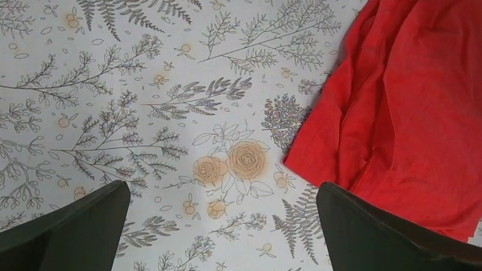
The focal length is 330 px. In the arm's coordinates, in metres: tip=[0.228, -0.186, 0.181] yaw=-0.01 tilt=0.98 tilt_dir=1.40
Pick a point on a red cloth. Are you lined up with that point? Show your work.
Red cloth: at (413, 83)
Going straight down, the gripper lands at: (182, 180)
Gap right in the picture ≈ 0.248 m
Gap up in the picture ≈ 0.105 m
Picture right, in the arm's axes = (cos(yaw), sin(yaw)) = (cos(-0.01), sin(-0.01)) = (1.000, -0.010)
Picture up, in the arm's axes = (-sin(yaw), cos(yaw)) = (0.010, 1.000)
Move = gap right × picture right + gap up × picture up = 0.248 × (1.000, -0.010) + 0.105 × (0.010, 1.000) = (0.249, 0.103) m
Target = tip + move = (0.228, -0.186) + (0.249, 0.103) = (0.477, -0.083) m
Distance to move = √(0.249² + 0.103²) = 0.269 m
Lined up (within 0.02 m)? 0.269 ≥ 0.02, so no
